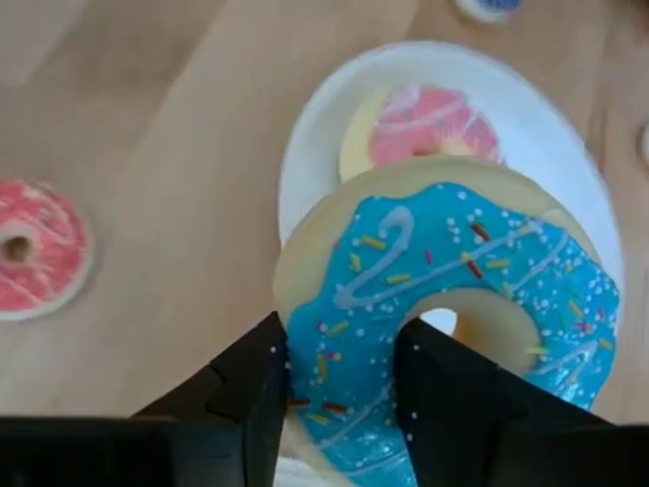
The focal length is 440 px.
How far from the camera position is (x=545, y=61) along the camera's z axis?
290mm

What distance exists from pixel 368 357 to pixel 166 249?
0.115m

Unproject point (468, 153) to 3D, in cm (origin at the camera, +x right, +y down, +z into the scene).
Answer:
(6.6, -4.1, 20.6)

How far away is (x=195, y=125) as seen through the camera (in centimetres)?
18.8

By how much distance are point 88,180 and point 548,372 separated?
0.165 metres

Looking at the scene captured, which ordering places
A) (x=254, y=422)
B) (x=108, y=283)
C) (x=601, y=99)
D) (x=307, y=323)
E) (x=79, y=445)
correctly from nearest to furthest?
(x=79, y=445)
(x=254, y=422)
(x=307, y=323)
(x=108, y=283)
(x=601, y=99)

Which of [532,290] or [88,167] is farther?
[88,167]

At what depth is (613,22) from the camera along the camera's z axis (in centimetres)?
33.0

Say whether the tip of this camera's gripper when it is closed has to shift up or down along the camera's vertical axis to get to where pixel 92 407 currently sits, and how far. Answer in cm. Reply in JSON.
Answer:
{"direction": "down", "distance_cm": 3.9}

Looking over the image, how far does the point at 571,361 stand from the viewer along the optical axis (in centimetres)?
9.1

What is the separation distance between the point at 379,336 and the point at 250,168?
0.422ft

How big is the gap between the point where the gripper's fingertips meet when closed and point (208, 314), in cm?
8.1

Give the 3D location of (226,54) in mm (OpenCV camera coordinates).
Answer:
(-46, -88, 201)

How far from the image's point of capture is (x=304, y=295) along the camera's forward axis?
0.278ft

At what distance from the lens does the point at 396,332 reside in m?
0.088

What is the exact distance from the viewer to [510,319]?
3.52 inches

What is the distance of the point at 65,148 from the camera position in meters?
0.165

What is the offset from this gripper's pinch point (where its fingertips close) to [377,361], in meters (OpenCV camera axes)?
(0.007, 0.003, -0.024)

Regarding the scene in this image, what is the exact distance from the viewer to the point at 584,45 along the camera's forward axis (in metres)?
0.310

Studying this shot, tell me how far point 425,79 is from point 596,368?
16.7 cm

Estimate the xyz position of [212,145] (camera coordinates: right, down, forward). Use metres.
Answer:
(-0.049, -0.043, 0.189)

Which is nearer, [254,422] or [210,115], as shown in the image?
[254,422]

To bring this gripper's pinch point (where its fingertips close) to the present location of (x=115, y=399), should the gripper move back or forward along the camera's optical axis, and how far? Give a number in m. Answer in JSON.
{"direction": "forward", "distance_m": 0.044}

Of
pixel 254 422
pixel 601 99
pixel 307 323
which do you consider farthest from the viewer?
pixel 601 99

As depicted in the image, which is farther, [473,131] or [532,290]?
[473,131]

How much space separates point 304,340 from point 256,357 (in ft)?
0.043

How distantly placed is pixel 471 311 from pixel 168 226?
0.127 metres
